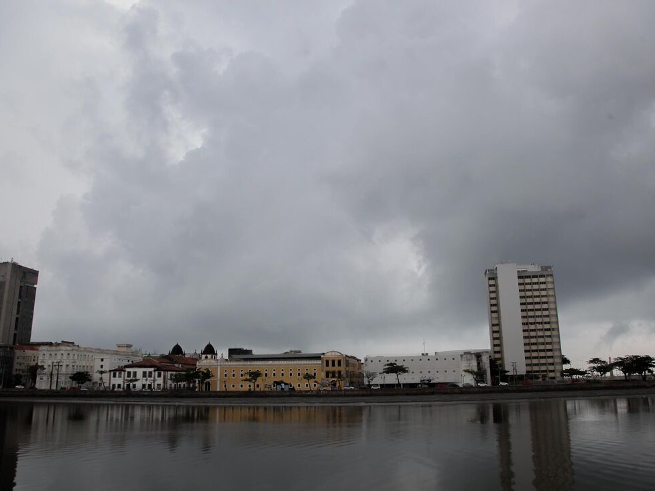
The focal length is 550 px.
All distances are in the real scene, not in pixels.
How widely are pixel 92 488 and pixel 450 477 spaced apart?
17065 millimetres

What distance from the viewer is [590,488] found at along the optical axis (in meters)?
23.5

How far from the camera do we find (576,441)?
36.5 meters

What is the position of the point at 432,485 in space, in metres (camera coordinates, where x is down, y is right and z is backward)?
(11.06, 4.80, -24.88)

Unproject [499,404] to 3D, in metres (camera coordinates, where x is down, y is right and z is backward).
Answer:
(23.25, 24.97, -78.65)

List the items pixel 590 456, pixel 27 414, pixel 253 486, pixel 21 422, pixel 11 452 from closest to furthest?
pixel 253 486
pixel 590 456
pixel 11 452
pixel 21 422
pixel 27 414

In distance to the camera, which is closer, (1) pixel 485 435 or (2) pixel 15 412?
(1) pixel 485 435

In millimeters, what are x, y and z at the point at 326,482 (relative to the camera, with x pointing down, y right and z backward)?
(11345, -23, -26015)

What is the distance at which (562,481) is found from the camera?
81.7ft

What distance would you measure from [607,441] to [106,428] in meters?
44.4

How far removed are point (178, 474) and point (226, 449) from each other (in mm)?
8509

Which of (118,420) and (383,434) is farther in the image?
(118,420)

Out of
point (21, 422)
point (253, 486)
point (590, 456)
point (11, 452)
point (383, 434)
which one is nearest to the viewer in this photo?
point (253, 486)

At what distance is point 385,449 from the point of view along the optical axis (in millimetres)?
35128

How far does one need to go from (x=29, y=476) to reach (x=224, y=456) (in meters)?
10.7

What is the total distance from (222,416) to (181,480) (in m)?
43.5

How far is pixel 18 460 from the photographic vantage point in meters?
33.6

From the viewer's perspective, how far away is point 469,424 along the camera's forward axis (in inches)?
1968

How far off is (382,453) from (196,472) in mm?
11192

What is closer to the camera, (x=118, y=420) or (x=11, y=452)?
(x=11, y=452)

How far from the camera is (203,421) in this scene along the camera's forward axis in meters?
61.8

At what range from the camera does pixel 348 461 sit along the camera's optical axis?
31.3 meters

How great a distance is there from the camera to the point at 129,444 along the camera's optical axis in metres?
41.0
